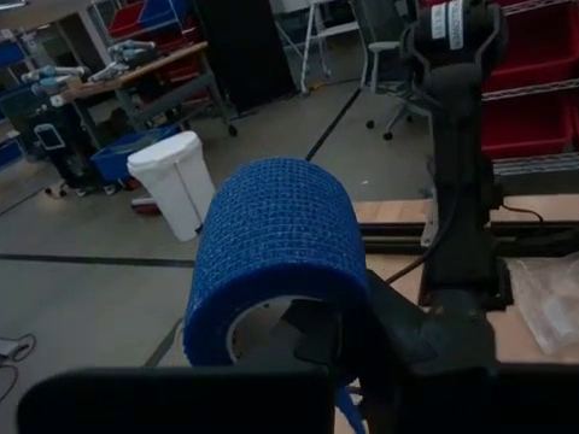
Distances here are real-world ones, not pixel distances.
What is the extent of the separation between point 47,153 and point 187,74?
62.47 inches

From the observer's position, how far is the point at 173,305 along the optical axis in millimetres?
2140

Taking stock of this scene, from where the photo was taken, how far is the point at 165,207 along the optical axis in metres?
2.60

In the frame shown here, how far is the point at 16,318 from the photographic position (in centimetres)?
249.6

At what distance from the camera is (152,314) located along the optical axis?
2120mm

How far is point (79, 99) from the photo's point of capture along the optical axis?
348.9cm

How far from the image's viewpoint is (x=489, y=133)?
177.4 centimetres

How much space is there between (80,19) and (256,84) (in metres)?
2.61

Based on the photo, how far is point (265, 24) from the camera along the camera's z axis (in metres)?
4.76

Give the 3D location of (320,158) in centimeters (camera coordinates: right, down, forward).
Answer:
(25.8, -48.3, 323.3)

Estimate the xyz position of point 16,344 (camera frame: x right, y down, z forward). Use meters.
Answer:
(-1.497, 0.700, 2.199)

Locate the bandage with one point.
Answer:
(278, 258)

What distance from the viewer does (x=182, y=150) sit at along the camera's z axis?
2.42 meters

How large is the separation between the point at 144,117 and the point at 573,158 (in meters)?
3.15

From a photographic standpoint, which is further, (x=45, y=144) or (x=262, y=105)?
(x=262, y=105)

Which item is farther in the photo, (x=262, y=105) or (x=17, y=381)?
(x=262, y=105)

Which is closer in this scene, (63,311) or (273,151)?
(63,311)

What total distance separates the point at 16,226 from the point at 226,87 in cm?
269.2
